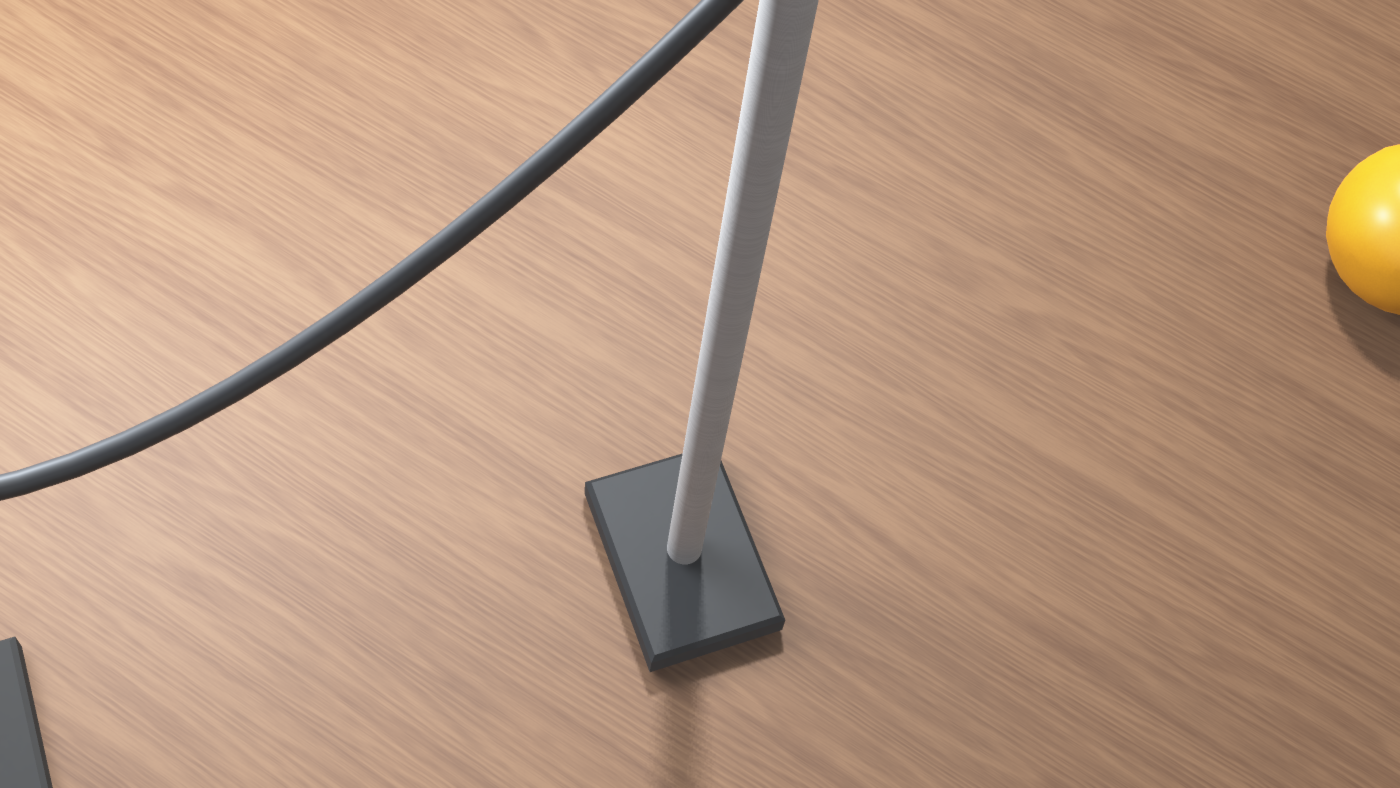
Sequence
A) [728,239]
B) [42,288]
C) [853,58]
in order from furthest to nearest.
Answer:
1. [853,58]
2. [42,288]
3. [728,239]

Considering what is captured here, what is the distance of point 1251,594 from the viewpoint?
0.781 m

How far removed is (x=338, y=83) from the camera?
86.1 cm

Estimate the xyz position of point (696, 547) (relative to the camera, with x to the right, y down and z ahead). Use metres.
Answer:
(-0.001, 0.059, 0.738)

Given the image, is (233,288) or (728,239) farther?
(233,288)

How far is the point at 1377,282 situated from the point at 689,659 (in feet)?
1.100

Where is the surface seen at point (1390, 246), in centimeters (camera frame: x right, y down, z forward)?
(28.9, -6.2, 80.1)

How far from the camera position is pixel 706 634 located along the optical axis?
738 mm

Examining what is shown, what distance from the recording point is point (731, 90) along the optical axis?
0.877 meters

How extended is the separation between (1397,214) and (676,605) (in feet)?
1.127

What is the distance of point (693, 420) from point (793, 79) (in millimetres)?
194

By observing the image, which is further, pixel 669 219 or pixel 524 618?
pixel 669 219

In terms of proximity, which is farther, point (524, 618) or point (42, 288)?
point (42, 288)

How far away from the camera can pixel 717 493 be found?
0.766 meters

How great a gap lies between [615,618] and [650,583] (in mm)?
22

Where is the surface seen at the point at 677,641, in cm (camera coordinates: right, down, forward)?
(-0.9, 9.5, 73.6)

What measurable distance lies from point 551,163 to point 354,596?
32.2cm

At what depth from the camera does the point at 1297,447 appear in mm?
815

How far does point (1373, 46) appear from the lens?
91.9cm

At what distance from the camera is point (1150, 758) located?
0.746 m

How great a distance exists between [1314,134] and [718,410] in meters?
0.403

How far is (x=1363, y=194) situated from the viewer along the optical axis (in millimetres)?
811

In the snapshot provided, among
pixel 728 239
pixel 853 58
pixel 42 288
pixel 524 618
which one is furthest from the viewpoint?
pixel 853 58
